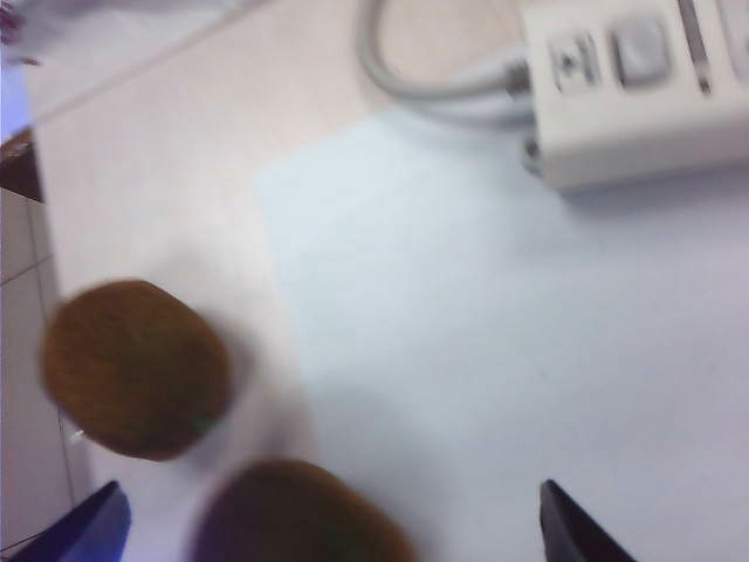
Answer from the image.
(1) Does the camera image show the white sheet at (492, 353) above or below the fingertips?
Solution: above
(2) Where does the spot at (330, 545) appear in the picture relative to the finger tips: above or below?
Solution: below
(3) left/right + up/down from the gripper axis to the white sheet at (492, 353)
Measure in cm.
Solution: right 4.6, then down 3.9
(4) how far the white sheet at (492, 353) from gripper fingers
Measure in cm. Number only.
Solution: 10.5
